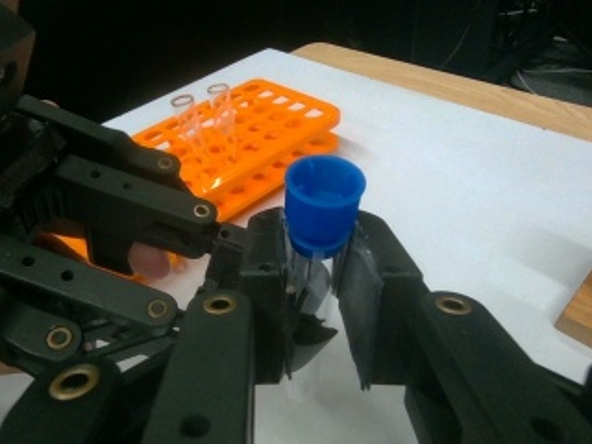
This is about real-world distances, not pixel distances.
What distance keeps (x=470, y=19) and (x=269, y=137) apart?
4.384ft

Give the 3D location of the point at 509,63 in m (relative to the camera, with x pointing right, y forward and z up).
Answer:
(0.857, 1.660, 0.637)

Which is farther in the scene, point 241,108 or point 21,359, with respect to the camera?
point 241,108

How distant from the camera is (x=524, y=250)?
0.28 metres

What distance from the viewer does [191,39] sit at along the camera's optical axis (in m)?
1.15

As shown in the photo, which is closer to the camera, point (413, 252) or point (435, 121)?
point (413, 252)

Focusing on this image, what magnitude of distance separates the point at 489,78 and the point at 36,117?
177.8 cm

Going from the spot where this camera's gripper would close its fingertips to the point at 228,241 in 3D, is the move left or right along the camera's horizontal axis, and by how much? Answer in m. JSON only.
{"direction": "left", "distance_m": 0.024}

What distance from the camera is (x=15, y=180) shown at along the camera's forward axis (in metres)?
0.10

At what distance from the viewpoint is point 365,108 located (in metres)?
0.44

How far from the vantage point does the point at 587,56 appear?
1550mm

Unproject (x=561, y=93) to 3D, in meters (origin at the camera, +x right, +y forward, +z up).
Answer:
(1.020, 1.599, 0.495)

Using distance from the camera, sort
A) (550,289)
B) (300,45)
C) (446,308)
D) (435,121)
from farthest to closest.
(300,45) > (435,121) > (550,289) > (446,308)

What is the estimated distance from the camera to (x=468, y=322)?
0.07m

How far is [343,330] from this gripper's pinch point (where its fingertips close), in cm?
14.6

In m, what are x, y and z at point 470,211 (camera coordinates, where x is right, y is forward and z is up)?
(0.130, 0.307, 0.008)

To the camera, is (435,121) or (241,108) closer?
(241,108)

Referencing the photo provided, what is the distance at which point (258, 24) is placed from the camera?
1.34m

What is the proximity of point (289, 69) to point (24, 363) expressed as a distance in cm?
51.0

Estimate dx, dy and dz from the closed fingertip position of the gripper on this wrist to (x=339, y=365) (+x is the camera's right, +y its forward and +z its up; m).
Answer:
(0.022, 0.116, -0.073)

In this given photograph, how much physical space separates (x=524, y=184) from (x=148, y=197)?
0.30 metres

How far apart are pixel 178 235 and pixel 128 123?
1.326ft

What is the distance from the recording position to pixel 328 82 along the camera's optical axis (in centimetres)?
49.6

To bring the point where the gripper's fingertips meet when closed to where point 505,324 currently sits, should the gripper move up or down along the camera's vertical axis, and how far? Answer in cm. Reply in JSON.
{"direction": "down", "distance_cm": 5.1}

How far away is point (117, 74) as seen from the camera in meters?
0.99

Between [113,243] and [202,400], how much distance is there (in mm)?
101

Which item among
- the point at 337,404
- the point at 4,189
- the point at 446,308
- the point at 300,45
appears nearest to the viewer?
the point at 446,308
